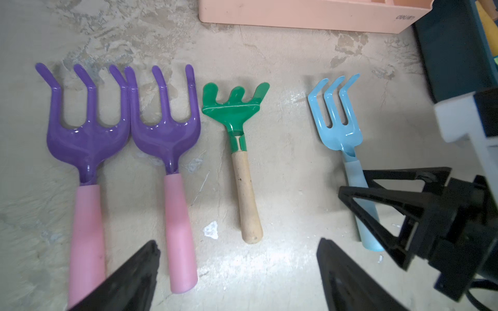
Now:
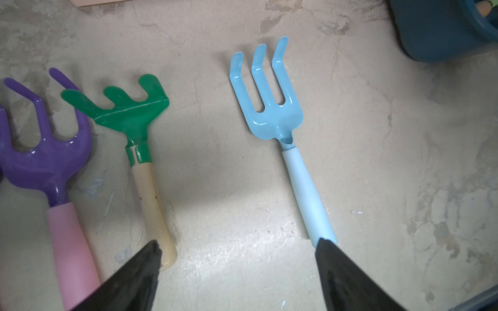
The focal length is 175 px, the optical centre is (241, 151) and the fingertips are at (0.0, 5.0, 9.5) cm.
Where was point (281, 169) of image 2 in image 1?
[341, 177]
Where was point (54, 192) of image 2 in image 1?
[168, 163]
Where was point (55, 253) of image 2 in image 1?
[166, 215]
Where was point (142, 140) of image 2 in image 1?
[240, 133]
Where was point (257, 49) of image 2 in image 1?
[336, 80]
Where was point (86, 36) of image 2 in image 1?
[203, 45]
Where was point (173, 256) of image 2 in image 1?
[260, 236]
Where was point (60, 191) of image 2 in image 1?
[172, 164]
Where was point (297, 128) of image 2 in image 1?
[356, 145]
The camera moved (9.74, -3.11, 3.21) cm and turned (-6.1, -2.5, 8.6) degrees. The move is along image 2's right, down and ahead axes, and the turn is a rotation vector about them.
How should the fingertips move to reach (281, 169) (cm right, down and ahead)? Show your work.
In image 1: (341, 177)
Lens distortion: small
With the camera's turn undone = (341, 177) rotated by (6.1, 2.5, -8.6) degrees = (352, 143)
Shift in x = 352 - 281 = 71 px
Pixels from centre = 352 - 241 = 111 px
Depth = (focal length * move right - pixels from centre * move ahead) / shift = (175 * 9.74 - 111 * 3.21) / 71 = (1704.5 - 356.31) / 71 = 1348.19 / 71 = 19.0 cm
Right of the camera = (x - centre x) * depth / focal length = (281 - 241) * 19.0 / 175 = 4.3 cm
Down from the camera = (y - centre y) * depth / focal length = (169 - 151) * 19.0 / 175 = 2.0 cm
From the fingertips = (right, down, depth) - fingertips = (4.3, 2.0, 19.0) - (0.0, 5.0, 9.5) = (4.3, -3.0, 9.5) cm
Between the fingers? no
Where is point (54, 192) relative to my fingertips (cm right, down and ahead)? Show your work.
In image 1: (168, 163)
Lens distortion: small
With the camera's turn undone = (168, 163) rotated by (6.1, 2.5, -8.6) degrees = (178, 154)
Shift in x = 178 - 54 = 124 px
Pixels from centre = 178 - 241 = -63 px
Depth = (focal length * move right - pixels from centre * move ahead) / shift = (175 * 9.74 - (-63) * 3.21) / 124 = (1704.5 - (-202.23)) / 124 = 1906.73 / 124 = 15.4 cm
Right of the camera ≈ -16.5 cm
Down from the camera ≈ 3.4 cm
From the fingertips = (right, down, depth) - fingertips = (-16.5, 3.4, 15.4) - (0.0, 5.0, 9.5) = (-16.5, -1.6, 5.9) cm
Between the fingers? no
